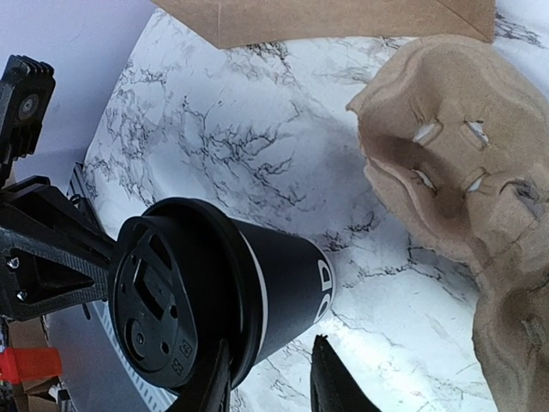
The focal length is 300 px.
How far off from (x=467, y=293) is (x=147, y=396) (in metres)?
0.37

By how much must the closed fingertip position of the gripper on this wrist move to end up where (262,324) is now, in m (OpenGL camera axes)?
(-0.003, 0.007, -0.009)

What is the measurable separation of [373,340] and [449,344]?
49 mm

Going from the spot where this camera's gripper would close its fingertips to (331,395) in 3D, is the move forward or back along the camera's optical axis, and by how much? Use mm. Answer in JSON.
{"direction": "back", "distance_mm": 29}

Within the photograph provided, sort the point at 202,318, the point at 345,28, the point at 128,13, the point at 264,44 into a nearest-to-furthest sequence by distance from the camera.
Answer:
the point at 202,318 → the point at 345,28 → the point at 264,44 → the point at 128,13

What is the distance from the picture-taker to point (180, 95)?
32.1 cm

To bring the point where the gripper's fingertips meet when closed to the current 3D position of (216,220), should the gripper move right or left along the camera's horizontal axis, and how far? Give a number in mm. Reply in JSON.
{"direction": "left", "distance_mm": 20}

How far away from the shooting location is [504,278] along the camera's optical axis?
10.3 centimetres

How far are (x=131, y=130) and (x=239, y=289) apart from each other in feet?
1.19

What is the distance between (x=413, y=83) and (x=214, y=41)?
0.21m

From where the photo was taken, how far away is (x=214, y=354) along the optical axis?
0.08 meters

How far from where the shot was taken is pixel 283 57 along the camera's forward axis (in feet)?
0.78

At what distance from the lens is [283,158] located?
22.5 cm

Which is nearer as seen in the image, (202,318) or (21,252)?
(202,318)

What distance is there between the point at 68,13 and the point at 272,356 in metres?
0.59

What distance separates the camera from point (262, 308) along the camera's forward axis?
104 mm

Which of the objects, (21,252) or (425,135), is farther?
(425,135)

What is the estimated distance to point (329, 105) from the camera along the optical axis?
206mm

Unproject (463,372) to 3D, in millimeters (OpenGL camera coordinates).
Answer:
(116, -100, -129)

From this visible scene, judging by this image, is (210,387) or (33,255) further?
(33,255)

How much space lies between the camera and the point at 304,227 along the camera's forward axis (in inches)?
8.14

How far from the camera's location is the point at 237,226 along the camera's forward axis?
12.3 centimetres

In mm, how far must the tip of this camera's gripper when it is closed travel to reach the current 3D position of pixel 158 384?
51

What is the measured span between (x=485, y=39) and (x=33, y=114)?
27.5cm

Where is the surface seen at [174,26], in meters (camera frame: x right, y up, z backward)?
(-0.136, 0.260, -0.367)

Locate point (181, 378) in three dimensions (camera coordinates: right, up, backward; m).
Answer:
(-0.031, -0.063, -0.091)

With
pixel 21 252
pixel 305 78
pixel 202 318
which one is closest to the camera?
pixel 202 318
